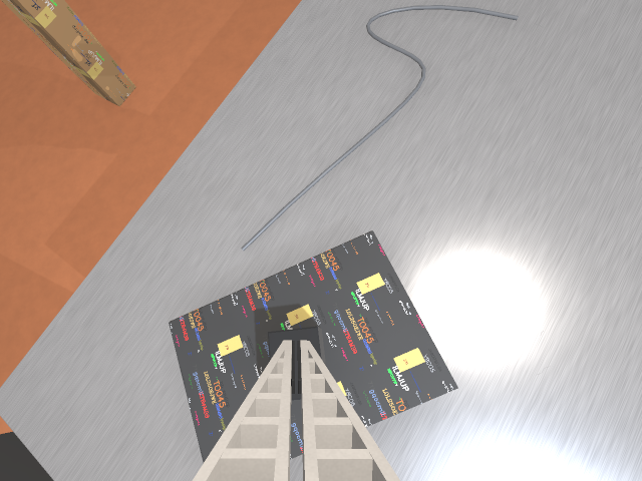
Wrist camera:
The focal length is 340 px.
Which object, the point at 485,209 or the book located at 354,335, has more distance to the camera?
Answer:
The point at 485,209.
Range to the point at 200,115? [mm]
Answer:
1559mm.
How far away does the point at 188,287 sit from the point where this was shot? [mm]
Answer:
318mm.
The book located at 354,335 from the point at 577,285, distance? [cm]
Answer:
18.1cm.
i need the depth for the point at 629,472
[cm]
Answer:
24.3cm.
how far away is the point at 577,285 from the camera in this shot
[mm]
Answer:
284mm.
